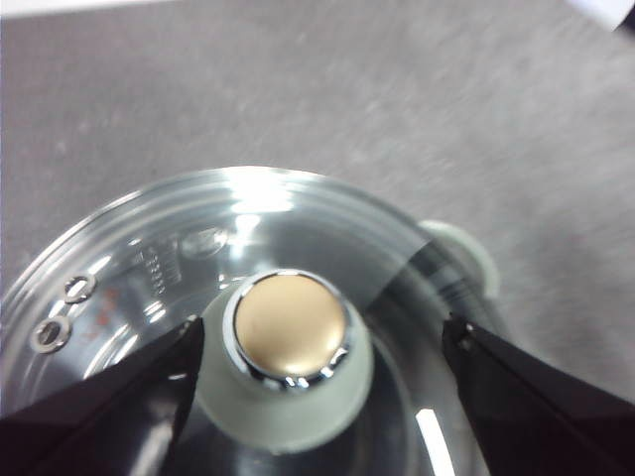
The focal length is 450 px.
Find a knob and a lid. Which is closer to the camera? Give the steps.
Knob: pixel (289, 347), depth ≈ 15.6 cm
Lid: pixel (149, 258), depth ≈ 24.4 cm
Compare the depths: 15.6 < 24.4
Answer: knob
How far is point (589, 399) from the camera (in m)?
0.083
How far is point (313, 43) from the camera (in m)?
0.600
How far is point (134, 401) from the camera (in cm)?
9.1
